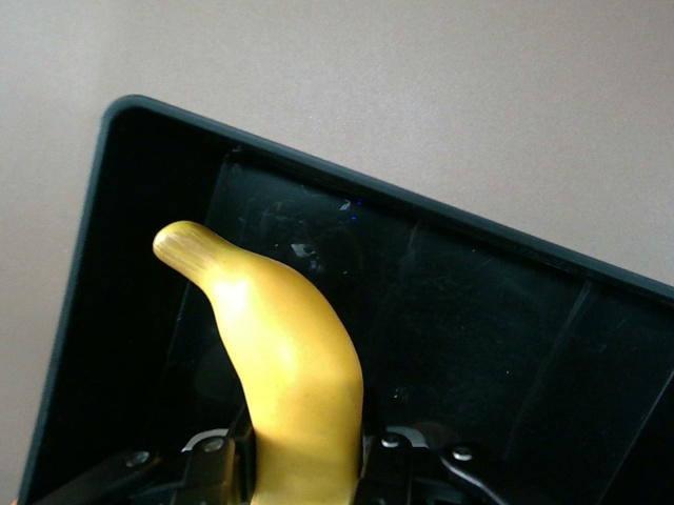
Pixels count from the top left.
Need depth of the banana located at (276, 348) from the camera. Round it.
12 centimeters.
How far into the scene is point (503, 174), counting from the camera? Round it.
23 centimeters.
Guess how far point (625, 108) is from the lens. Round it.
22 centimeters.
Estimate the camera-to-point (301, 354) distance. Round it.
12 centimeters.
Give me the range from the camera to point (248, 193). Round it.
24 centimeters.
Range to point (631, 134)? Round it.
23 centimeters.
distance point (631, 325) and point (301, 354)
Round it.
23 centimeters.
